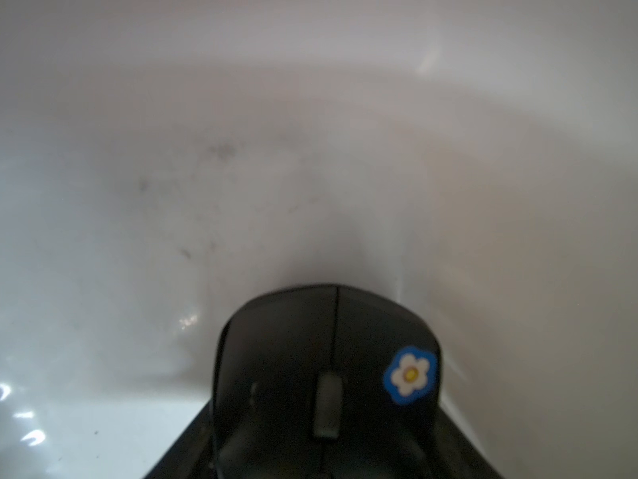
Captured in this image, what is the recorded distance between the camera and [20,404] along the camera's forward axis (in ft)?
0.28

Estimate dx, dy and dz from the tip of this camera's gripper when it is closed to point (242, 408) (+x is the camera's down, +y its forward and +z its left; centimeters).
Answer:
(-1.4, -3.0, 1.8)

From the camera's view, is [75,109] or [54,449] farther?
[54,449]

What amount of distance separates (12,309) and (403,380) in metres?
0.11

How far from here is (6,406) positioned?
0.277 ft

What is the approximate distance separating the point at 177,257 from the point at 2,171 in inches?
1.60

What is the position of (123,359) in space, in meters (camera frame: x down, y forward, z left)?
(0.036, 0.085, 0.063)

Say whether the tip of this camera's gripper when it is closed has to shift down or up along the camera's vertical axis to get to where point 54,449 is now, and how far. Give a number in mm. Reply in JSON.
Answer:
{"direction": "down", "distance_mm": 18}

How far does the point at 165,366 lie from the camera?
0.290ft

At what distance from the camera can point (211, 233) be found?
0.247 ft

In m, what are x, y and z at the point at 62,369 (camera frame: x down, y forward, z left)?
(0.038, 0.082, 0.080)

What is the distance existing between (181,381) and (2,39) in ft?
0.31

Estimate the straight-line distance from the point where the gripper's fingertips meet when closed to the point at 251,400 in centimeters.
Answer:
3.7

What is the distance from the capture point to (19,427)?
0.09 m

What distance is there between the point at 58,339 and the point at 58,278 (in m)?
0.02

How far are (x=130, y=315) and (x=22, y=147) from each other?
0.05 m

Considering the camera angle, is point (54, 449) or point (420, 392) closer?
point (420, 392)

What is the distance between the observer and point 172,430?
99 millimetres

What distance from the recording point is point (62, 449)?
0.09 m

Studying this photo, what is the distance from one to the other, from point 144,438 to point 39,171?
3.58 inches

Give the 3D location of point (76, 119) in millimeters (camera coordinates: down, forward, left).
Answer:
(-26, 61, 55)

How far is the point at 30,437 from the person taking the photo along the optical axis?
90mm

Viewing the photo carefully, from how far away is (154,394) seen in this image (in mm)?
91

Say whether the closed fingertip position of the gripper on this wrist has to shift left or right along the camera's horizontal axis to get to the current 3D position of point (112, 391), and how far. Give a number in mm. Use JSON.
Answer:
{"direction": "left", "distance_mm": 69}

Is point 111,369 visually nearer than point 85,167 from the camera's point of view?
No
